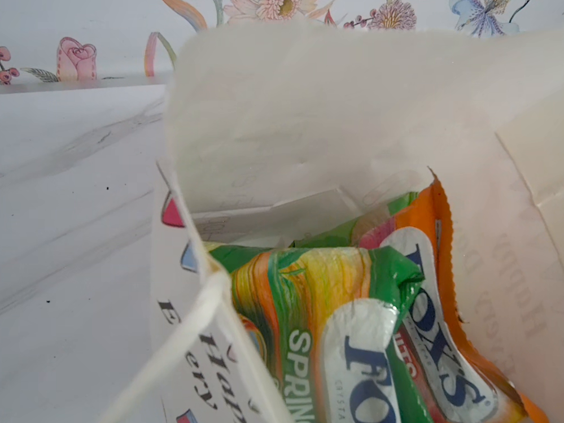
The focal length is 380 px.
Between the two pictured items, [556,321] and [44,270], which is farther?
[44,270]

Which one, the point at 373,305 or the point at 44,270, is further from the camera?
the point at 44,270

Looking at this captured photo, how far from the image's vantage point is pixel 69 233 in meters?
0.39

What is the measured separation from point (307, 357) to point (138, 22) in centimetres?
49.6

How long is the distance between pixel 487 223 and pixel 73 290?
1.147 ft

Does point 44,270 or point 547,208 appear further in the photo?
point 44,270

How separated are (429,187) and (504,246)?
5.2 cm

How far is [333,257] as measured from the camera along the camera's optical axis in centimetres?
14.9

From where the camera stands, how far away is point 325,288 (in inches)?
5.58

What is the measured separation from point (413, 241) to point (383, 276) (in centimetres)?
6.2

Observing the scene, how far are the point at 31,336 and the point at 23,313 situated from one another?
0.02m

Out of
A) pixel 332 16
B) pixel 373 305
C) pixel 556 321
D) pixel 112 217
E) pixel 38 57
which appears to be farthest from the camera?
pixel 332 16

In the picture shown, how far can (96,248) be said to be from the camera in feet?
1.26

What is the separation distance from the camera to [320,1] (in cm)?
54.6

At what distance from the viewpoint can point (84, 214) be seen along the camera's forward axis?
40.5 cm

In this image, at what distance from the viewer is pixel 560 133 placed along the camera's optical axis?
0.18m

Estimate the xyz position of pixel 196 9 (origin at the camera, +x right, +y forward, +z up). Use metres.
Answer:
(-0.109, 0.510, 0.242)

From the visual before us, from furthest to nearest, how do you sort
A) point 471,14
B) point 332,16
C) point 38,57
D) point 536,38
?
point 471,14, point 332,16, point 38,57, point 536,38

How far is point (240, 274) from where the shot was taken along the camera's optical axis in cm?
15.5

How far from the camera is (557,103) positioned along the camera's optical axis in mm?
177

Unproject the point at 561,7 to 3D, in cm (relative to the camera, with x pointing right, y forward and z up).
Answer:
(49.2, 65.4, 33.4)

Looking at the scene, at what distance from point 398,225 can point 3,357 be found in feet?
1.10

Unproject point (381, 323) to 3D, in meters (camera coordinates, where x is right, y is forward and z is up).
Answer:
(0.036, 0.131, -0.037)
